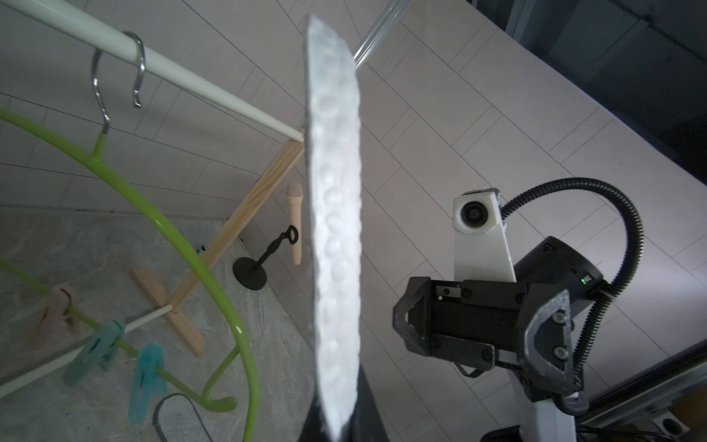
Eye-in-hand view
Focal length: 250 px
Which is closer to the camera if you compare the point at (361,18) and the point at (340,399)?
point at (340,399)
Find the distance between the point at (317,413) and the camera. (Unit: inches)
2.6
How far away does the point at (340,361) sit from the point where this was shot? (Unit: inches)
2.5
The point at (387,147) is how far from the camera? (Unit: inches)
29.1
What's the camera's distance to the point at (171,360)? (Unit: inches)
18.3
What distance separates the point at (314,232) from the camera? (Unit: inches)
2.4
